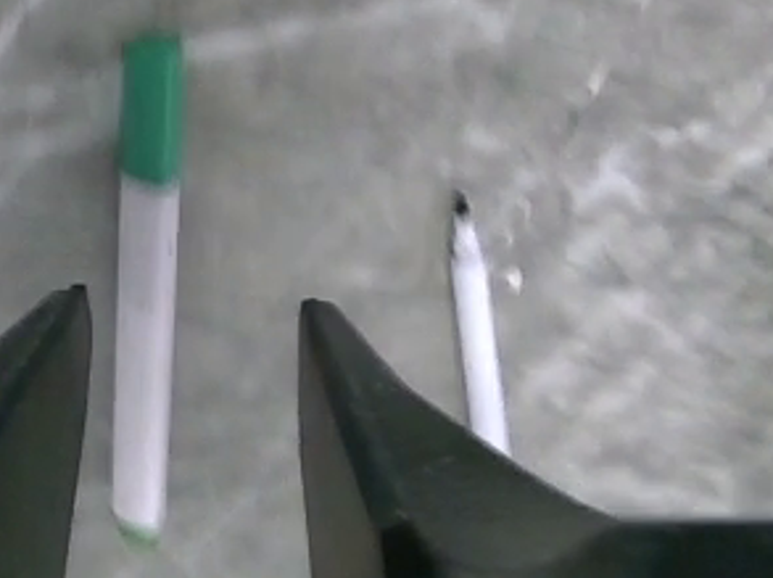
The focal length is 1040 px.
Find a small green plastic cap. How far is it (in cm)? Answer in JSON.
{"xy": [149, 143], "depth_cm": 21.3}
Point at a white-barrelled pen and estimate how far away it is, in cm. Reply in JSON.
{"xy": [470, 289], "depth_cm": 26.2}
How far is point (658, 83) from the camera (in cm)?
26.9
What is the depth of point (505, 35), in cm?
24.5
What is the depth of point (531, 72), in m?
0.25
